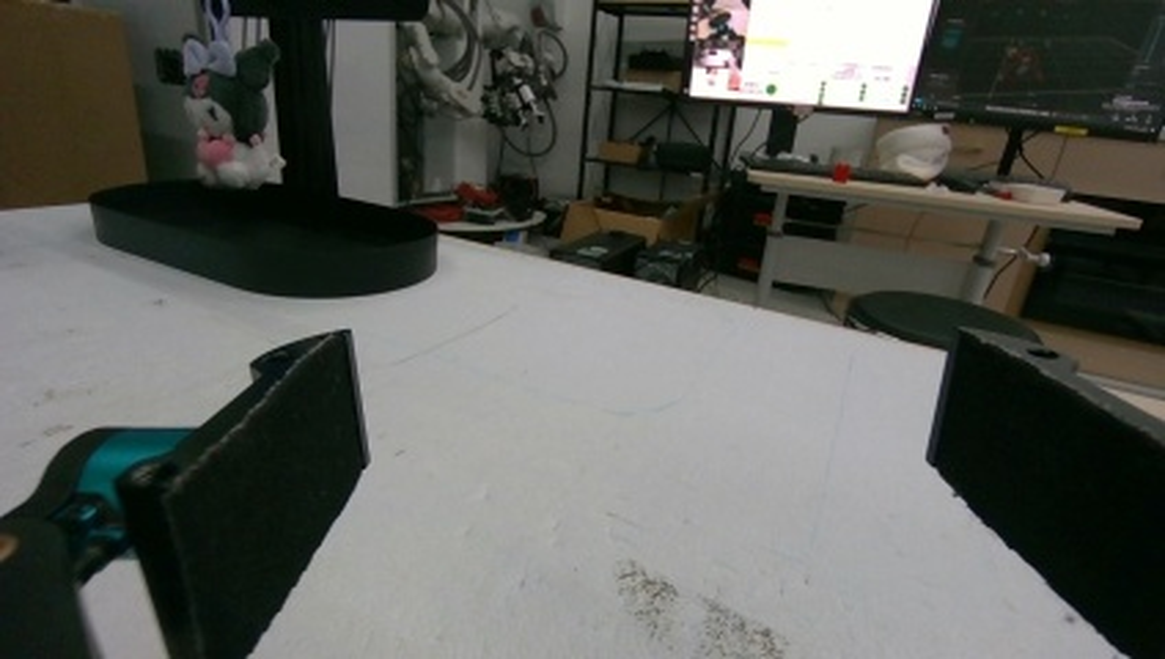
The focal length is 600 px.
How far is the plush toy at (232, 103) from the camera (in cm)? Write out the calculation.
Real size ≈ 11.1 cm
Opposite edges: (230, 48), (237, 188)
Size in pixels = sqrt((237 - 230)^2 + (188 - 48)^2) = 140 px
Distance from the camera = focal length * real size / size in pixels = 600 * 11.1 / 140 = 47.6 cm
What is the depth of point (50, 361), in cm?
27.2
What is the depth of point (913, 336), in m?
0.993
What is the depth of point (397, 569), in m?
0.174
